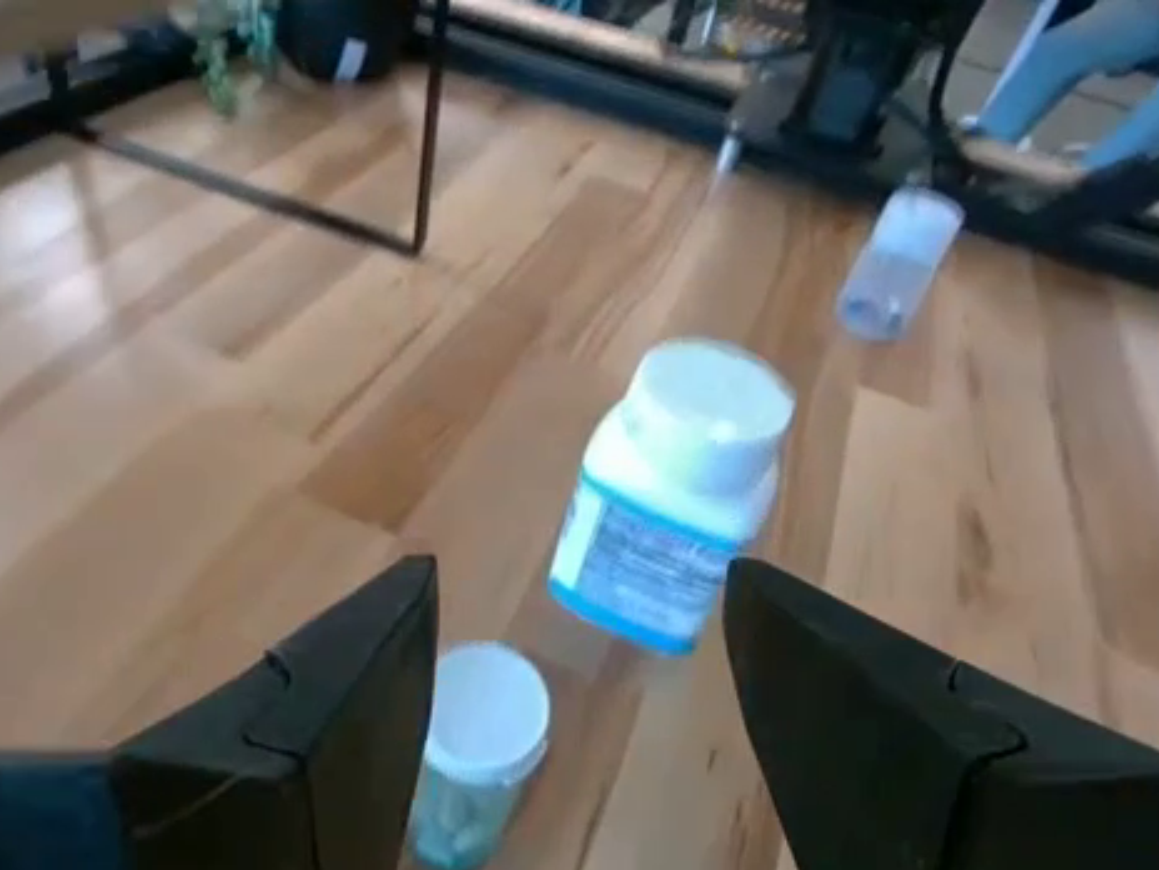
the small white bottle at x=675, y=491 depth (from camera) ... 20 centimeters
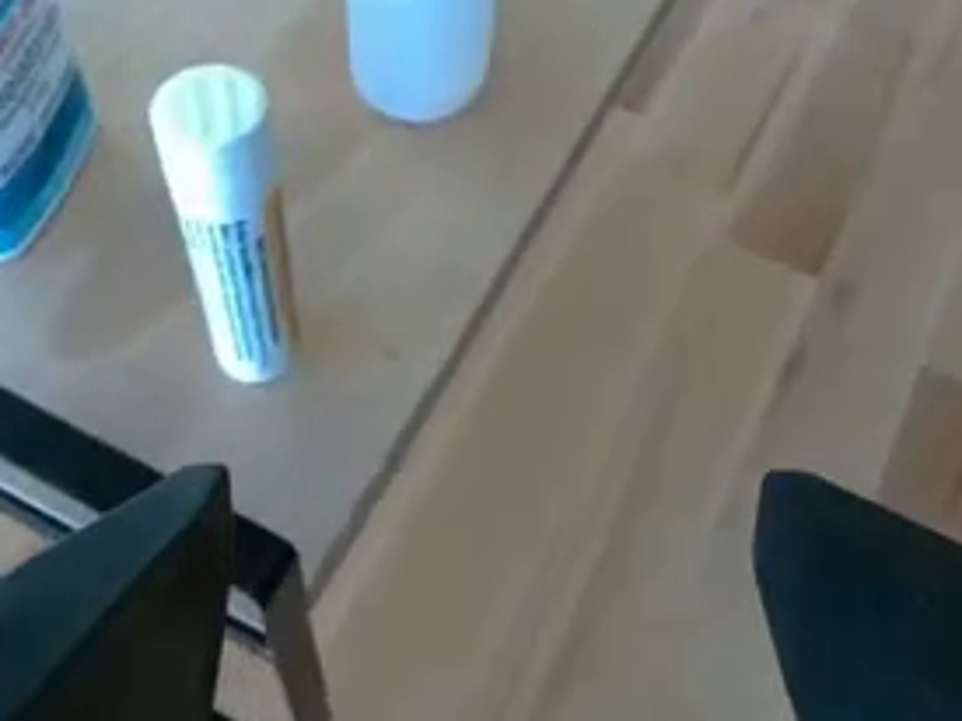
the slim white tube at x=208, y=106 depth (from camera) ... 17 centimeters
